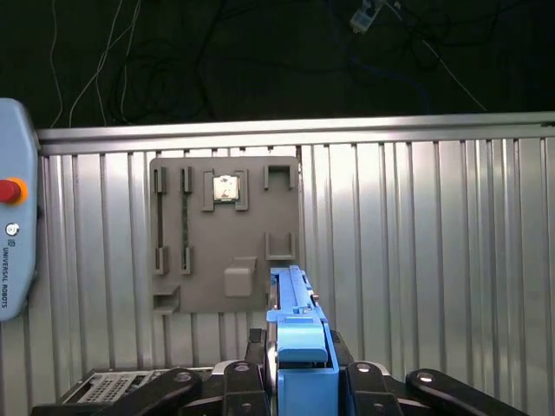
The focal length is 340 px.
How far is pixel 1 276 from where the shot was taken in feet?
1.470

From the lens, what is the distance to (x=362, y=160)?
494mm

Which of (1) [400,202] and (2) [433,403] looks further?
(1) [400,202]

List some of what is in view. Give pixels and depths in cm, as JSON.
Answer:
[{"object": "grey fixture plate", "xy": [225, 251], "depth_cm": 48.4}, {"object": "disk", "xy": [295, 300], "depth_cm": 17.9}]

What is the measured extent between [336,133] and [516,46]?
4.387ft

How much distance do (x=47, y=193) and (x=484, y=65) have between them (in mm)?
1544

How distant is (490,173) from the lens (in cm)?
50.0

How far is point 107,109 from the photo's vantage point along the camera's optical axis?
1.319 meters

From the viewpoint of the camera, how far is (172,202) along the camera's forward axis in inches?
18.83

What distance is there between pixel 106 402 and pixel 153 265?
6.47 inches

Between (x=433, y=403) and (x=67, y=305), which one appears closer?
(x=433, y=403)

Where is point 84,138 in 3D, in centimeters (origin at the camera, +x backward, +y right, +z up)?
(-48.7, -27.7, 10.7)

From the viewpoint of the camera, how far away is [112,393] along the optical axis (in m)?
0.417

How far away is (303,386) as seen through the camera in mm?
118

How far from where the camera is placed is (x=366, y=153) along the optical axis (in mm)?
494

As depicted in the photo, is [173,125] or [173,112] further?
[173,112]

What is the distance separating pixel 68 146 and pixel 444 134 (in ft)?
1.773

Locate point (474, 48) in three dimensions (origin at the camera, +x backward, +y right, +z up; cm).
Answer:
(-134.6, 78.2, 65.3)
